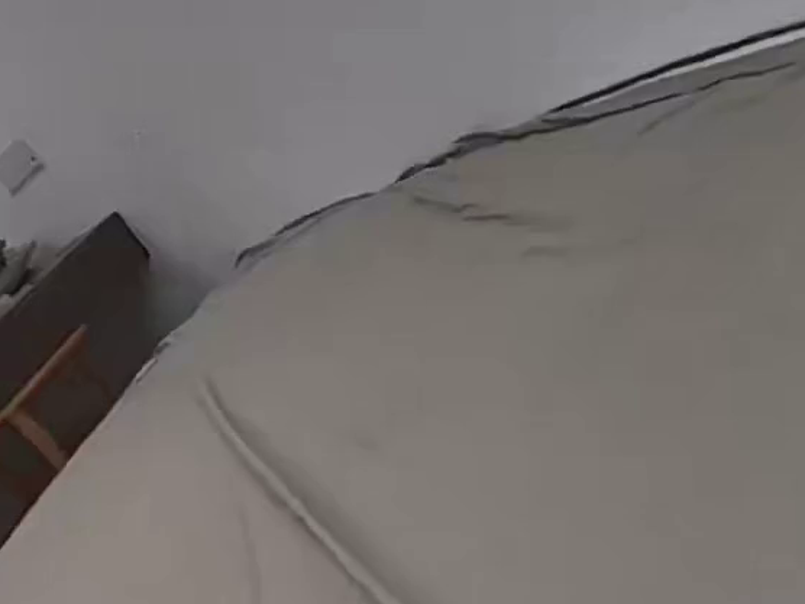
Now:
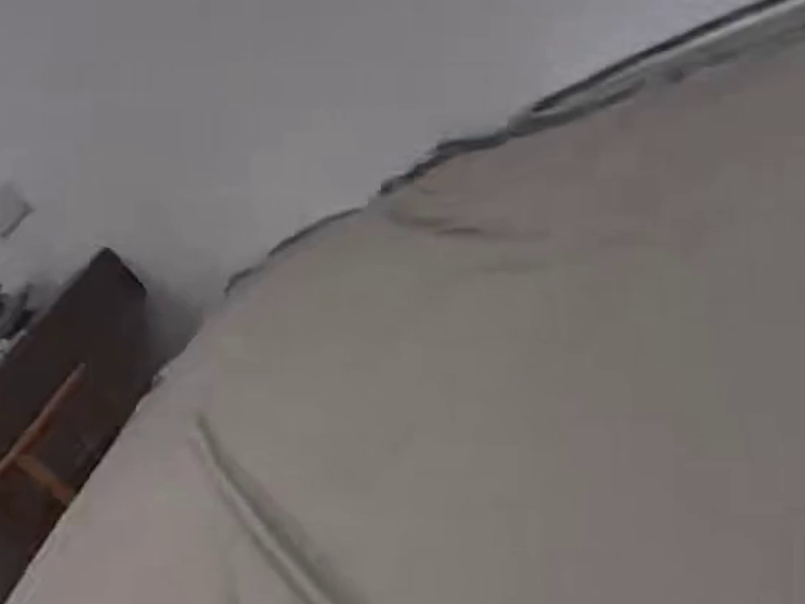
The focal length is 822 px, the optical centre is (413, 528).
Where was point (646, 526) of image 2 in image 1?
[684, 500]
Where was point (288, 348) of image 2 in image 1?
[303, 320]
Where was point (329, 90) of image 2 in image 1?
[358, 72]
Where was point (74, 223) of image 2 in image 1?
[85, 185]
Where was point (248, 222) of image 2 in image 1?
[263, 197]
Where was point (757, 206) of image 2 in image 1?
[792, 212]
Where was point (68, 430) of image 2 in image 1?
[65, 391]
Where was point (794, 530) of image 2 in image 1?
out of view
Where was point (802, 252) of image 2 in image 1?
out of view
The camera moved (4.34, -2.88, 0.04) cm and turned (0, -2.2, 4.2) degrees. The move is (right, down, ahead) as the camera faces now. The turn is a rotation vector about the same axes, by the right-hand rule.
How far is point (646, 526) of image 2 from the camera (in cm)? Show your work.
In image 1: (684, 500)
Lens distortion: too large to triangulate
Depth: about 47.9 cm
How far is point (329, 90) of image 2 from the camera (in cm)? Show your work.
In image 1: (358, 72)
Lens distortion: too large to triangulate
Depth: about 136.5 cm
